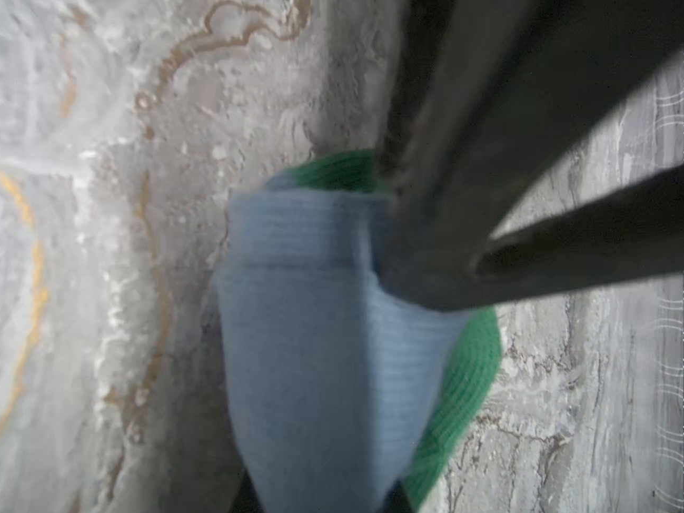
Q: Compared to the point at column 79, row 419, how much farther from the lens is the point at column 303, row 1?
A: approx. 30 mm
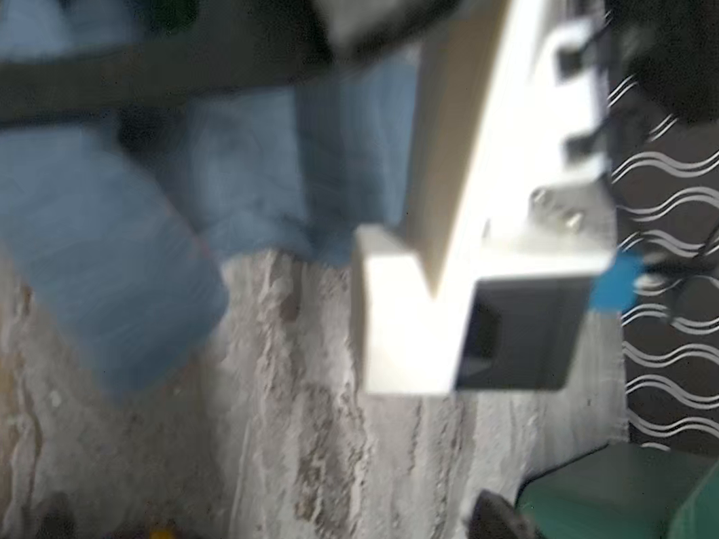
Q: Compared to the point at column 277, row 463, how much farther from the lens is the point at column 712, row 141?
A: approx. 382 mm
